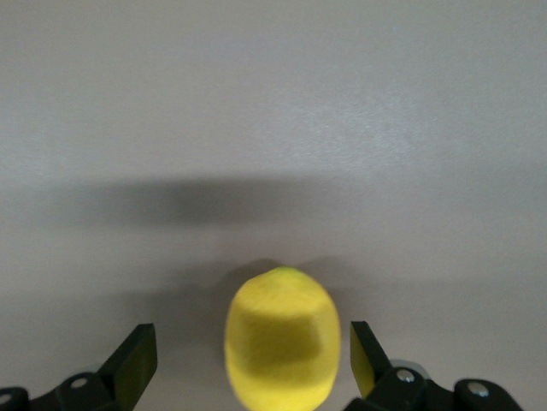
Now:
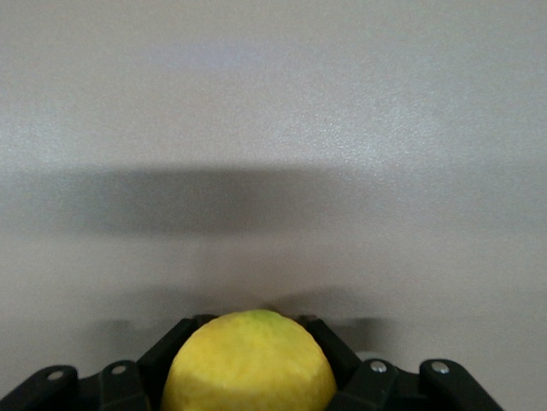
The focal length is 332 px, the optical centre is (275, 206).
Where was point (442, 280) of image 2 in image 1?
[419, 249]
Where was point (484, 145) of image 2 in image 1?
[443, 156]
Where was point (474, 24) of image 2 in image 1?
[433, 75]
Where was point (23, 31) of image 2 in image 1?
[128, 91]
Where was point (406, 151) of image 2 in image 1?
[391, 161]
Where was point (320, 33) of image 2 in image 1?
[330, 85]
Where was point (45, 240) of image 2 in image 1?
[143, 232]
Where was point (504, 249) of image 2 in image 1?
[461, 226]
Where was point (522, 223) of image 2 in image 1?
[472, 207]
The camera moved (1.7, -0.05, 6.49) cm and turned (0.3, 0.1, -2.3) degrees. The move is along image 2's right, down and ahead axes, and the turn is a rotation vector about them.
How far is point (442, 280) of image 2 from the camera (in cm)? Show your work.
Match in image 1: (419, 249)
Lens distortion: small
Corrected for the turn = (419, 249) rotated by (-0.3, -0.1, 2.3) degrees = (417, 256)
Disparity in x = 417 - 442 = -25 px
Pixels from centre = 417 - 275 = 142 px
Depth = (focal length * move right - pixels from centre * move ahead) / disparity = (332 * 1.7 - 142 * 6.49) / (-25) = (564.4 - 921.58) / (-25) = -357.18 / (-25) = 14.3 cm
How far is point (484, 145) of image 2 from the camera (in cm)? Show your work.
Match in image 1: (443, 156)
Lens distortion: small
Corrected for the turn = (443, 156) rotated by (-0.3, -0.1, 2.3) degrees = (444, 165)
Disparity in x = 444 - 484 = -40 px
Pixels from centre = 444 - 275 = 169 px
Depth = (focal length * move right - pixels from centre * move ahead) / disparity = (332 * 1.7 - 169 * 6.49) / (-40) = (564.4 - 1096.81) / (-40) = -532.41 / (-40) = 13.3 cm
